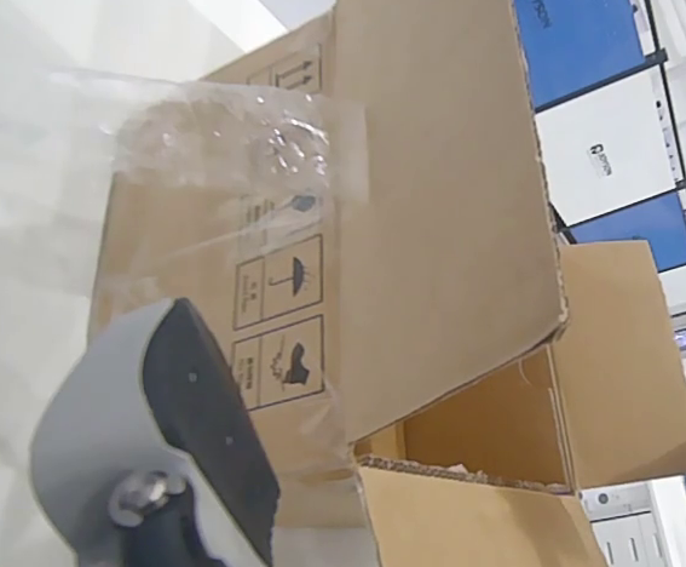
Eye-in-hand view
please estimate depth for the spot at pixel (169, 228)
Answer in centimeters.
34 centimeters.
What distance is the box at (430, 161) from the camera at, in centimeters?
21 centimeters.
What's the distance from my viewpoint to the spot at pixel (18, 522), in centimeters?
28 centimeters.
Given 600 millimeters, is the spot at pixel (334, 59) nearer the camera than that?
Yes.
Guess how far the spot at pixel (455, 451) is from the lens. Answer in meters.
0.51 meters.
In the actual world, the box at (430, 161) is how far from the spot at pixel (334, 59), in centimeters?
12 centimeters.
